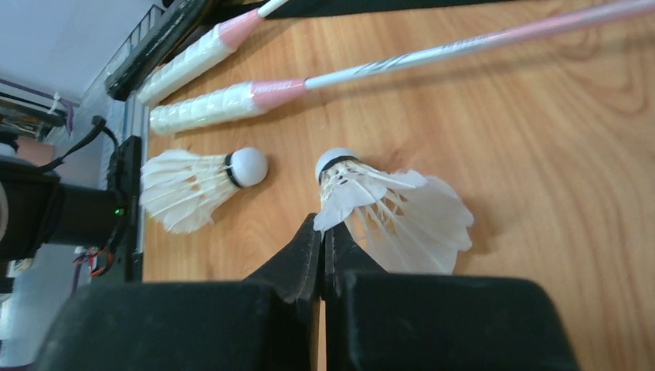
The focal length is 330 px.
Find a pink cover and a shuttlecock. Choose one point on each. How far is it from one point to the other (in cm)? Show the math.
Pink cover: pixel (273, 93), depth: about 21.8 cm
Shuttlecock: pixel (189, 182), depth: about 23.1 cm
Difference across the image: about 8.4 cm
Depth difference = 23.1 - 21.8 = 1.3 cm
Distance = sqrt(difference across the image^2 + depth difference^2) = sqrt(8.4^2 + 1.3^2) = 8.5 cm
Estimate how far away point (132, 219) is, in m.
0.355
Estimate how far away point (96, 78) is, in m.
0.580
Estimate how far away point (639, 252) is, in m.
0.112
